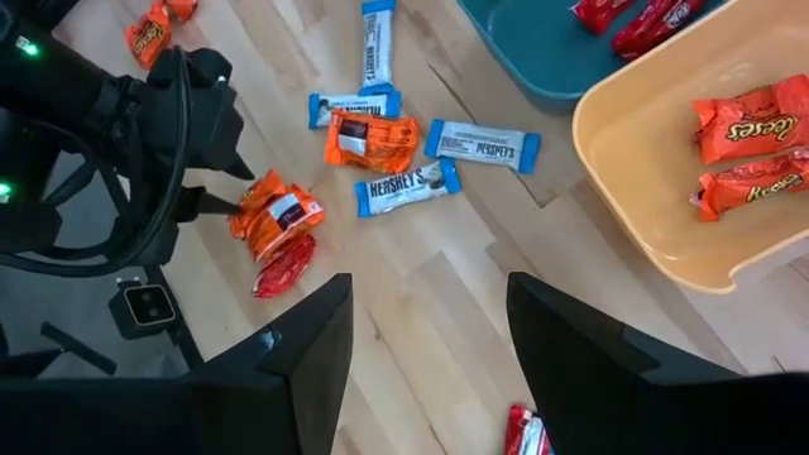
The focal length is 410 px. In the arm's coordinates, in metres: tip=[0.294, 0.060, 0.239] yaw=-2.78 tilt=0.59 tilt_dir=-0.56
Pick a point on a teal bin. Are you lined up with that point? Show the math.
Teal bin: pixel (558, 58)
Spot straight below the gripper: (527, 276)
Gap right in the picture ≈ 0.031 m
Gap up in the picture ≈ 0.179 m
Picture right, in the arm's axes = (cos(yaw), sin(yaw)) = (cos(-2.78), sin(-2.78)) = (-0.935, -0.354)
Picture up, in the arm's axes = (-sin(yaw), cos(yaw)) = (0.354, -0.935)
Move = gap right * picture right + gap up * picture up = 0.031 * (-0.935, -0.354) + 0.179 * (0.354, -0.935) = (0.034, -0.178) m
New position = tip + move = (0.294, 0.060) + (0.034, -0.178) = (0.328, -0.118) m
Distance to move = sqrt(0.034^2 + (-0.178)^2) = 0.181 m
Lined up (within 0.02 m)? 0.181 >= 0.02, so no
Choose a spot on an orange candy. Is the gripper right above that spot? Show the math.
Orange candy: pixel (372, 143)
Spot straight below the gripper: (527, 276)
Gap right in the picture ≈ -0.129 m
Gap up in the picture ≈ 0.118 m
Picture right, in the arm's axes = (cos(yaw), sin(yaw)) = (cos(-2.78), sin(-2.78)) = (-0.935, -0.354)
Picture up, in the arm's axes = (-sin(yaw), cos(yaw)) = (0.354, -0.935)
Move = gap right * picture right + gap up * picture up = -0.129 * (-0.935, -0.354) + 0.118 * (0.354, -0.935) = (0.162, -0.065) m
New position = tip + move = (0.294, 0.060) + (0.162, -0.065) = (0.456, -0.005) m
Distance to move = sqrt(0.162^2 + (-0.065)^2) = 0.175 m
Lined up (within 0.02 m)? 0.175 >= 0.02, so no
